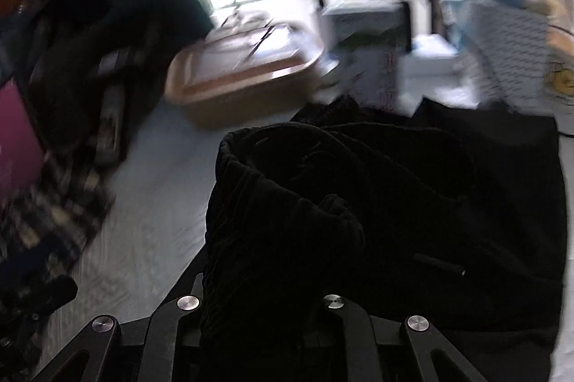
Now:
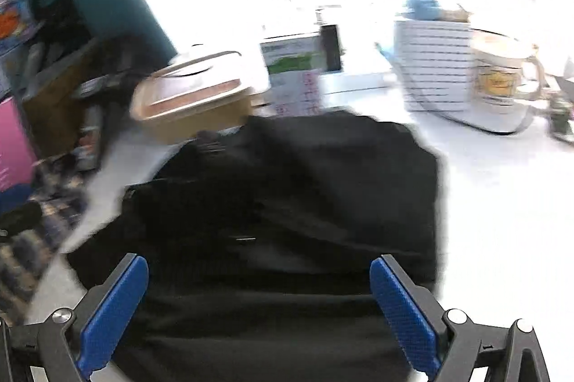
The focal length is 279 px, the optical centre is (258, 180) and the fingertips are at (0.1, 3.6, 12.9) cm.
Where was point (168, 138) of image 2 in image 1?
[207, 125]
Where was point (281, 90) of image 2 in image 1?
[351, 70]
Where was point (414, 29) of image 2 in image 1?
[499, 15]
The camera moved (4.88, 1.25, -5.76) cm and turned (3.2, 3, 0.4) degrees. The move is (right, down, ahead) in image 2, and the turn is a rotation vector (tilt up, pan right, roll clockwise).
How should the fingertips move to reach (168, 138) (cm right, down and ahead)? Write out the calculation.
In image 1: (207, 125)
Lens distortion: too large to triangulate
Estimated depth: about 34.6 cm
Right of the camera: about -11.7 cm
Down from the camera: about -5.4 cm
From the fingertips = (right, down, depth) - fingertips = (-11.7, -5.4, 34.6) - (0.1, 3.6, 12.9) = (-11.8, -9.0, 21.7) cm
Is that point where the fingertips would close? no
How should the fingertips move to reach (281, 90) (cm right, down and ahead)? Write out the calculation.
In image 1: (351, 70)
Lens distortion: too large to triangulate
Estimated depth: about 30.0 cm
Right of the camera: about 2.5 cm
Down from the camera: about -10.1 cm
From the fingertips = (right, down, depth) - fingertips = (2.5, -10.1, 30.0) - (0.1, 3.6, 12.9) = (2.4, -13.7, 17.1) cm
Is that point where the fingertips would close? no
